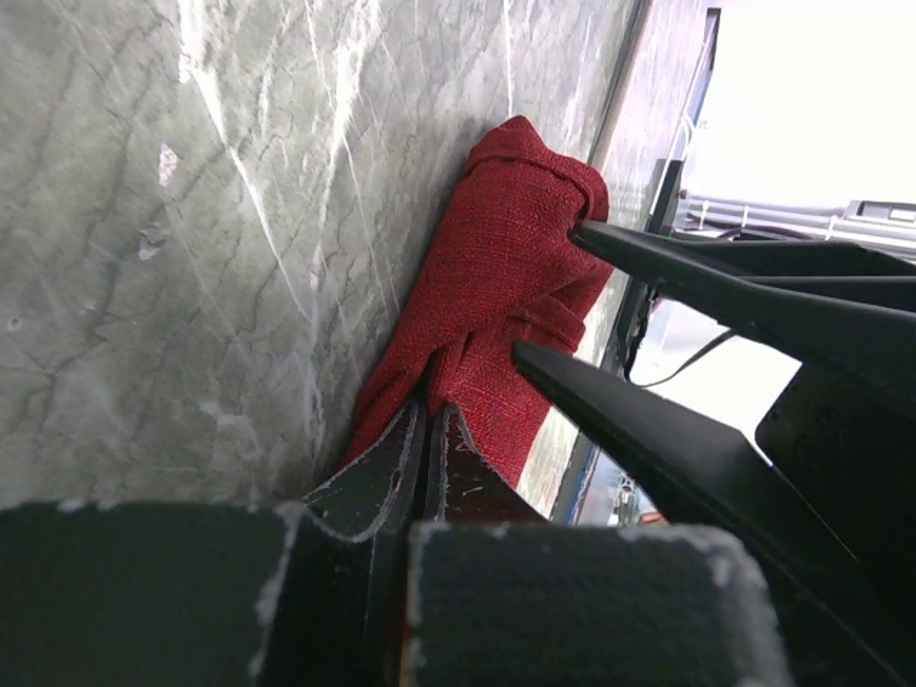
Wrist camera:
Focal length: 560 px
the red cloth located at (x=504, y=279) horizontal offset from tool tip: Right: 1.8 cm
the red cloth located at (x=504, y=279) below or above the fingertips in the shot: Above
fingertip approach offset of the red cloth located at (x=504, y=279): 2.0 cm
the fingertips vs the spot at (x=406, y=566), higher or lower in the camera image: Higher
